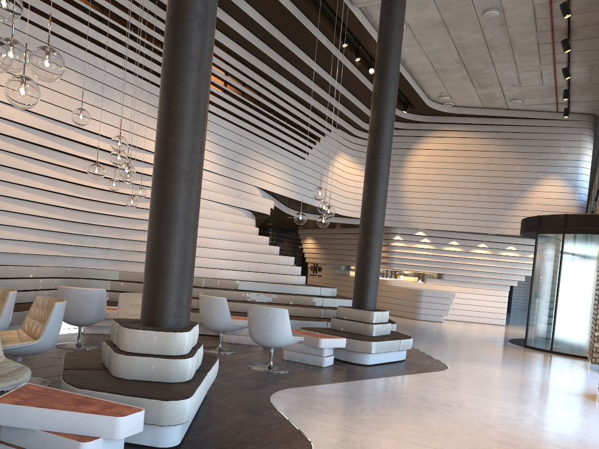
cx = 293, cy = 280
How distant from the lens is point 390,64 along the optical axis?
7.61 m

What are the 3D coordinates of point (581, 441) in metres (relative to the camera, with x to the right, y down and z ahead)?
(2.43, 1.37, 4.36)

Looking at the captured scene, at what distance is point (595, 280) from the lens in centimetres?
981

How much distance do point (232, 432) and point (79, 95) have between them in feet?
17.9

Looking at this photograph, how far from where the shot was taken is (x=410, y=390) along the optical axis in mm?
5735

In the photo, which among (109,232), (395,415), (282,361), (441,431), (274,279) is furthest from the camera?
(274,279)

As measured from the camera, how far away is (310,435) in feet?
12.7

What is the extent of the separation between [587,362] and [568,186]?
21.8 ft

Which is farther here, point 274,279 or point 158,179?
point 274,279

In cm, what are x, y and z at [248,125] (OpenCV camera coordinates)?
(-93, -317, 1060)

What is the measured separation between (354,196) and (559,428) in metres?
11.4

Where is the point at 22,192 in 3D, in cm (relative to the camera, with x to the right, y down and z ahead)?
(-355, -115, 675)

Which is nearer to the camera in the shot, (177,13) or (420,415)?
(177,13)

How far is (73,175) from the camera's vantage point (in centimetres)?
741

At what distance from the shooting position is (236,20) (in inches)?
368

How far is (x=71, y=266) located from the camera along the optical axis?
326 inches

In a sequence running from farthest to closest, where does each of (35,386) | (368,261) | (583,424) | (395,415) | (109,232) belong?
(109,232) > (368,261) > (583,424) > (395,415) > (35,386)

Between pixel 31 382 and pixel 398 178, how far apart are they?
12744 millimetres

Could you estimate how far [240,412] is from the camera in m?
4.32

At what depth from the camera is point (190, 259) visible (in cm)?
392

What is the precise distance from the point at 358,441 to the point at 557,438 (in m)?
1.85

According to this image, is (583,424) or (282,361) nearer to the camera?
(583,424)

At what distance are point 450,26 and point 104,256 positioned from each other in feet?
25.5
